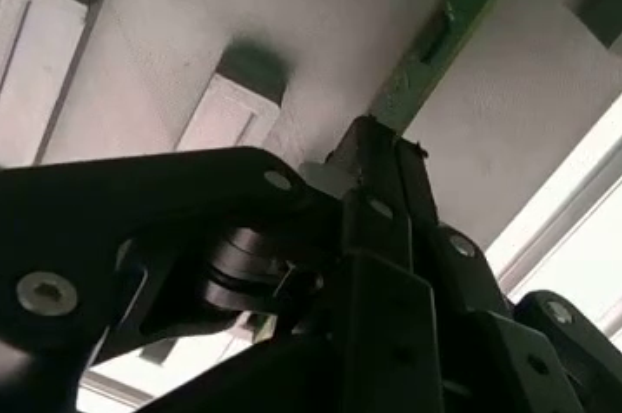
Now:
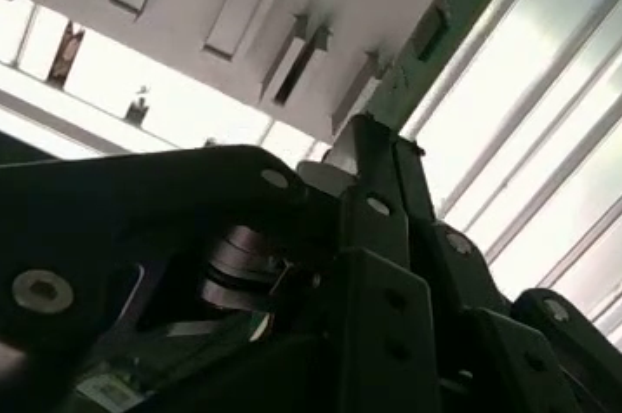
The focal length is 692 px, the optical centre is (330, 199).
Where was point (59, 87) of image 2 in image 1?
out of view
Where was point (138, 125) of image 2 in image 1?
hidden
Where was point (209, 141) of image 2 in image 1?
hidden
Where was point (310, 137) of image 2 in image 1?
hidden
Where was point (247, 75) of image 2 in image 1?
hidden
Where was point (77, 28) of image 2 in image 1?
out of view
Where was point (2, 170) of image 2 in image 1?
on the gripper
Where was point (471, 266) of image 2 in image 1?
on the gripper
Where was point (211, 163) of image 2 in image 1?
on the gripper
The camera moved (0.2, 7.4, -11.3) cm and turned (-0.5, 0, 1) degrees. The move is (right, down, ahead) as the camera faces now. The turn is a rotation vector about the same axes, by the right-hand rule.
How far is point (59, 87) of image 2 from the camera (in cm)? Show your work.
Same point in image 1: out of view, so can't triangulate
Depth ≈ 32.8 cm
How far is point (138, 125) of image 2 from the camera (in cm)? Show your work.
Same point in image 1: hidden, so can't triangulate
Depth ≈ 33.9 cm
